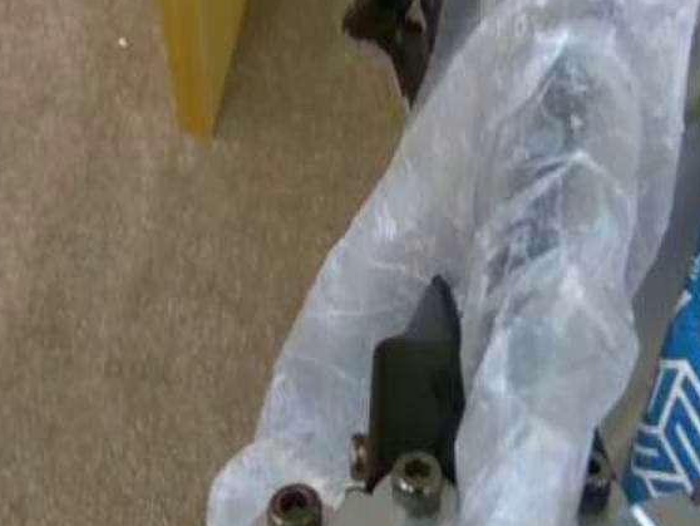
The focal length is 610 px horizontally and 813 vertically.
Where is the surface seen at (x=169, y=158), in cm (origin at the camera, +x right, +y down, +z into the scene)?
(-13.4, -5.7, 47.8)

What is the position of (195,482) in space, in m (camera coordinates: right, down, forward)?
(-0.101, 0.109, 0.403)

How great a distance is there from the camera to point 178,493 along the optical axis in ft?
1.311

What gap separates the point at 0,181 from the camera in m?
0.455

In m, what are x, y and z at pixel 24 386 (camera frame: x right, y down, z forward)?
(-0.210, 0.061, 0.410)

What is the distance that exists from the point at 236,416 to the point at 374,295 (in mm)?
291

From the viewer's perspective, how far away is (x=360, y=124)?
20.07 inches

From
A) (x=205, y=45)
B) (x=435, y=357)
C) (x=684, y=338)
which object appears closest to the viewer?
(x=435, y=357)

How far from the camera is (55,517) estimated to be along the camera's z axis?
386 mm

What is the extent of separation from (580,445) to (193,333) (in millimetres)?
370

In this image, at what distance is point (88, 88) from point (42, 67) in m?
0.037

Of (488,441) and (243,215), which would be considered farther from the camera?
(243,215)

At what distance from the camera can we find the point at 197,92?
46.1cm

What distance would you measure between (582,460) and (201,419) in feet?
1.157

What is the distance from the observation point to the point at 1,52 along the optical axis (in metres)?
0.491

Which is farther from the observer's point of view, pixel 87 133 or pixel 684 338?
pixel 87 133

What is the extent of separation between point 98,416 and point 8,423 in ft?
0.176

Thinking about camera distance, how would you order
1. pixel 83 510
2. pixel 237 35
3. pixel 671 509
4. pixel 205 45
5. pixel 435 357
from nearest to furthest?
pixel 671 509 → pixel 435 357 → pixel 83 510 → pixel 205 45 → pixel 237 35

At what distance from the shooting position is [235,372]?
1.414 feet

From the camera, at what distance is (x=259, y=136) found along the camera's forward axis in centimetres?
49.5

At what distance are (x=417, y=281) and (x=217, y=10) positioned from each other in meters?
0.353

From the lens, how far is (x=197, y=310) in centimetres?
44.2
